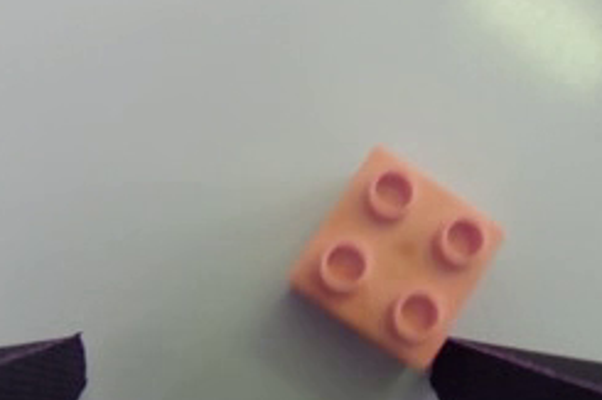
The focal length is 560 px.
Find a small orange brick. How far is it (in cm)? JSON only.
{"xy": [396, 253], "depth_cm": 9.7}
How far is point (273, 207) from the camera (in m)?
0.124
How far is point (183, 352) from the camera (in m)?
0.119
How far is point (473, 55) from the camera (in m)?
0.127
